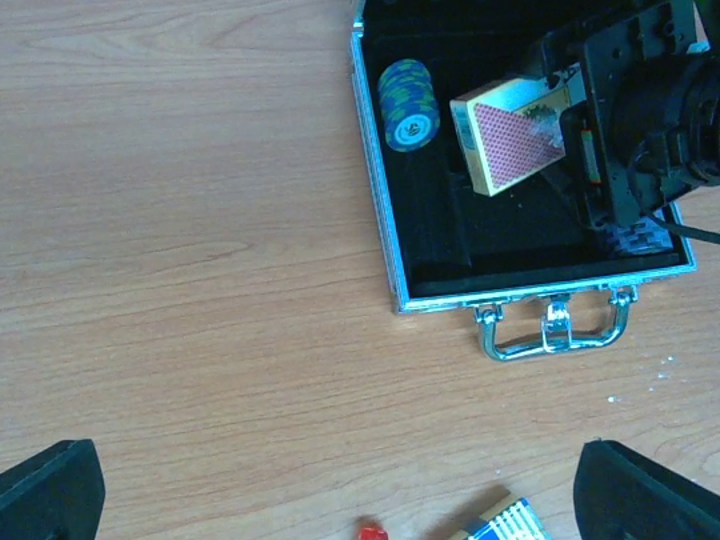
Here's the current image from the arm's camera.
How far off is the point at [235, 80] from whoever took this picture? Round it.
15 in.
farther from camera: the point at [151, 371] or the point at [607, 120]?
The point at [151, 371].
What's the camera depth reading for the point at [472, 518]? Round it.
13 in.
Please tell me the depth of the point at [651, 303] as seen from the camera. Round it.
15 in.
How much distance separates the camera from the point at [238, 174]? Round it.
15 in.
